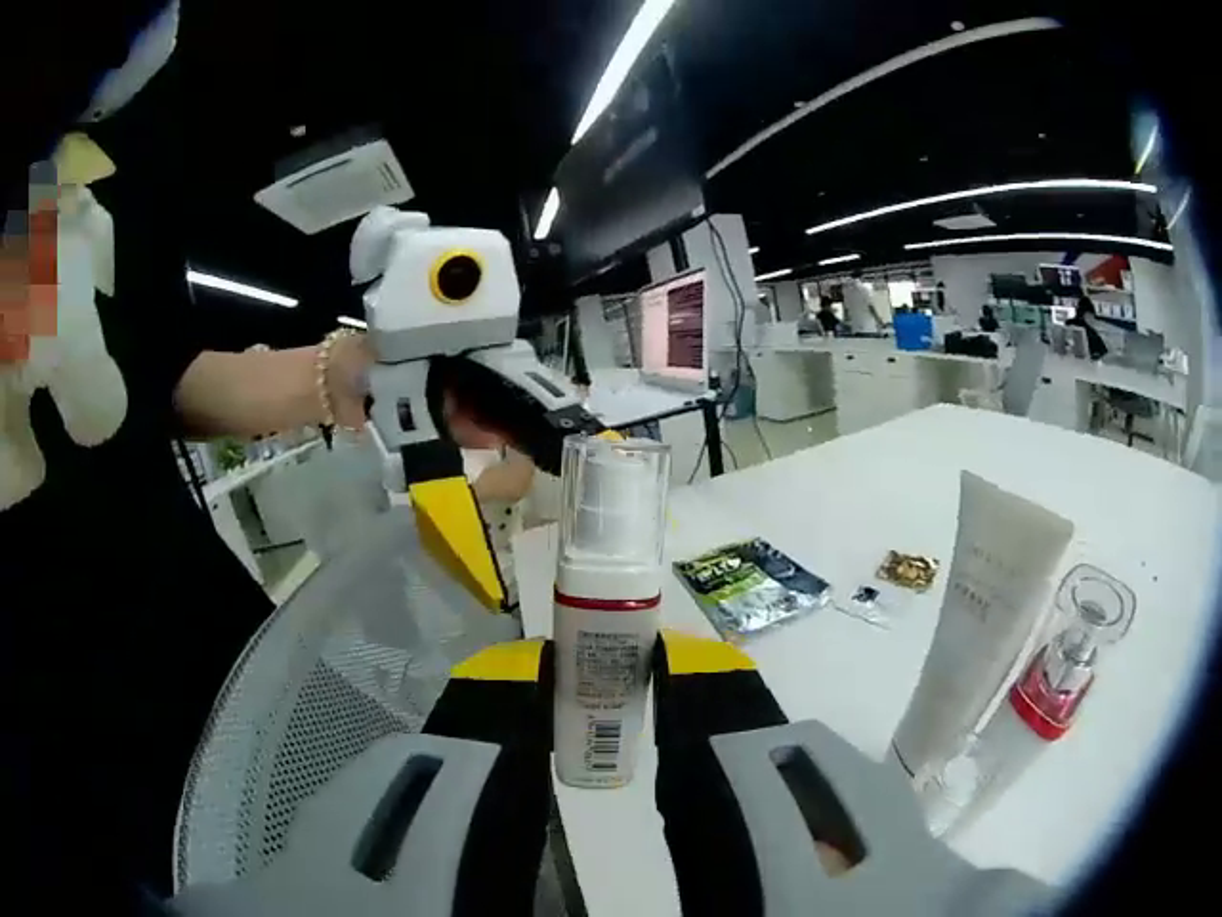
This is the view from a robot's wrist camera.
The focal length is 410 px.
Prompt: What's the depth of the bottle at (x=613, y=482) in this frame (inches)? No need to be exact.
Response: 4 inches

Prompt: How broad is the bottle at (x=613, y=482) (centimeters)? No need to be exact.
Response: 3 centimeters

